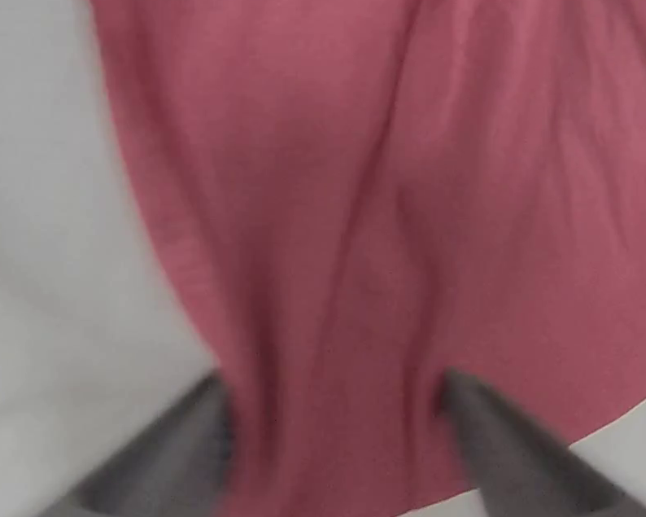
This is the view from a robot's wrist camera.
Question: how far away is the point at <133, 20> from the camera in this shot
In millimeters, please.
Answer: About 76 millimeters.

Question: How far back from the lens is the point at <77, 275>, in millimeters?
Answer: About 79 millimeters.

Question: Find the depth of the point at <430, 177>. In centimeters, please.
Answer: Approximately 9.5 centimeters.

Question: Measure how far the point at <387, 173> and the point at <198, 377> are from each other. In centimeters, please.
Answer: Looks like 6.0 centimeters.

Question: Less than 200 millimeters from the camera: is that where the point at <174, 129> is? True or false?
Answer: True

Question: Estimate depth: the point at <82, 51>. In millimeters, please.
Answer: Approximately 77 millimeters.

